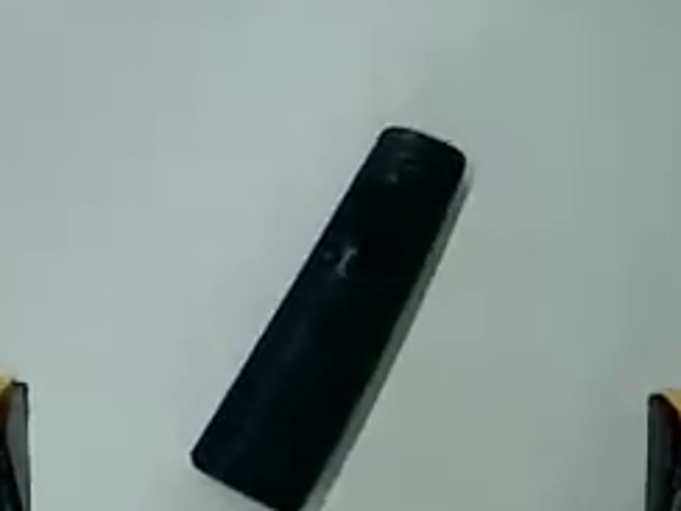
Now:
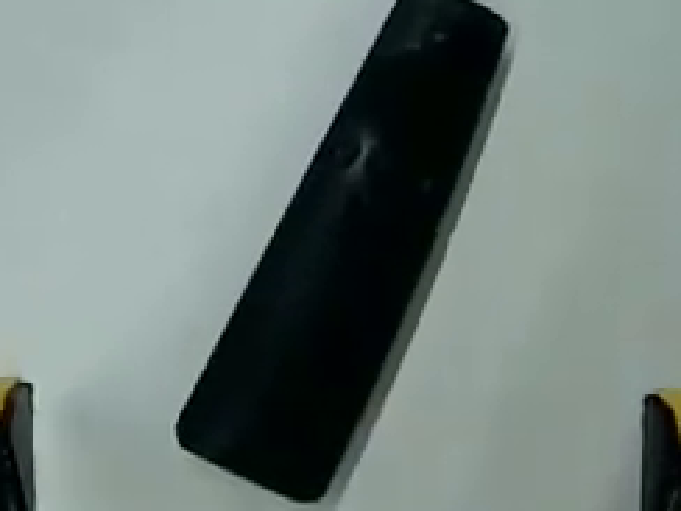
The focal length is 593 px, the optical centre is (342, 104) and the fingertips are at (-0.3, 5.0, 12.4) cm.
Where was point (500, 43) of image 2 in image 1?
[460, 173]
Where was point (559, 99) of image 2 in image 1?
[510, 216]
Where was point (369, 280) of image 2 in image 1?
[347, 350]
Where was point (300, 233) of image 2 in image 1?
[295, 311]
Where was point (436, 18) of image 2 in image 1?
[409, 153]
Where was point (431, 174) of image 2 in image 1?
[398, 275]
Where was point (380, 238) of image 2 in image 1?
[356, 320]
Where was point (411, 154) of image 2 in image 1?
[380, 264]
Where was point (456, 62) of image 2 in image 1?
[422, 191]
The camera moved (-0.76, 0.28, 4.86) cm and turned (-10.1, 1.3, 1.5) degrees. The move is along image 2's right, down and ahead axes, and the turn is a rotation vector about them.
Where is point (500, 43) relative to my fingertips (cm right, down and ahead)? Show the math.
Match in image 1: (460, 173)
Lens distortion: small
Without the rotation = (460, 173) rotated by (10.1, -1.3, -1.5) degrees = (446, 65)
Parallax in x = 446 − 500 = -54 px
Pixels from centre = 446 − 342 = 104 px
Depth = (focal length × move right − pixels from centre × move ahead) / parallax = (593 × (-0.76) − 104 × 4.86) / (-54) = (-450.68 − 505.44) / (-54) = -956.12 / (-54) = 17.7 cm
Right of the camera ≈ 4.9 cm
Down from the camera ≈ -1.9 cm
From the fingertips = (right, down, depth) − fingertips = (4.9, -1.9, 17.7) − (-0.3, 5.0, 12.4) = (5.2, -6.9, 5.3) cm
Is that point where the fingertips would close? no
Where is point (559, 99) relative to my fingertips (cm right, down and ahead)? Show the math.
Match in image 1: (510, 216)
Lens distortion: small
Without the rotation = (510, 216) rotated by (10.1, -1.3, -1.5) degrees = (494, 106)
Parallax in x = 494 − 559 = -65 px
Pixels from centre = 494 − 342 = 152 px
Depth = (focal length × move right − pixels from centre × move ahead) / parallax = (593 × (-0.76) − 152 × 4.86) / (-65) = (-450.68 − 738.72) / (-65) = -1189.4 / (-65) = 18.3 cm
Right of the camera ≈ 7.0 cm
Down from the camera ≈ -0.2 cm
From the fingertips = (right, down, depth) − fingertips = (7.0, -0.2, 18.3) − (-0.3, 5.0, 12.4) = (7.3, -5.2, 5.9) cm
Is that point where the fingertips would close? no
